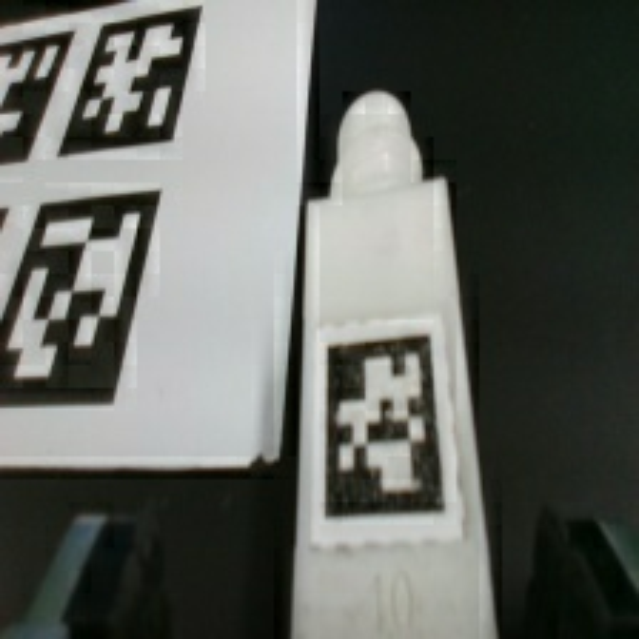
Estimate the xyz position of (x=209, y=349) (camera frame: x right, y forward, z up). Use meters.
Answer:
(-0.033, 0.129, -0.006)

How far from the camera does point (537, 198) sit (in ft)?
0.424

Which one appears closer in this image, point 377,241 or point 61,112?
point 377,241

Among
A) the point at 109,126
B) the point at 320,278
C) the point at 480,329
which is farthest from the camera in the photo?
the point at 109,126

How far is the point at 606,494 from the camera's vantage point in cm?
9.8

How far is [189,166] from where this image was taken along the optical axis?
0.159 m

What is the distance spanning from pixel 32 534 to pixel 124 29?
0.129 metres

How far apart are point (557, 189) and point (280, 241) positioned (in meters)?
0.081

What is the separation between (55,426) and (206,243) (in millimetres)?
52

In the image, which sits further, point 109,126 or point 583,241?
point 109,126

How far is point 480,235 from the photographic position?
0.419 ft

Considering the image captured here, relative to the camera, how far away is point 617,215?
12.3 centimetres

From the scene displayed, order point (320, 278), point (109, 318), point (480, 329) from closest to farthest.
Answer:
1. point (320, 278)
2. point (480, 329)
3. point (109, 318)

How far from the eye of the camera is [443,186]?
0.095 metres

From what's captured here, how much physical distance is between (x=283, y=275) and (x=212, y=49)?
77mm

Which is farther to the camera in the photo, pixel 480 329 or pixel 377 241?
pixel 480 329

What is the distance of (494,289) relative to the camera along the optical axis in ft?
0.397

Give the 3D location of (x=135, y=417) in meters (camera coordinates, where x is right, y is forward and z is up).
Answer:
(-0.052, 0.125, -0.016)

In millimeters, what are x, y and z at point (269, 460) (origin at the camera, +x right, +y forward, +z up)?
(-14, 114, -21)

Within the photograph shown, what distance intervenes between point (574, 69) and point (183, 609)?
0.477ft

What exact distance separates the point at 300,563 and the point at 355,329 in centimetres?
2.7

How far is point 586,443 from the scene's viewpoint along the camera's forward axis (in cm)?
10.3

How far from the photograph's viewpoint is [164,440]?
0.397 ft
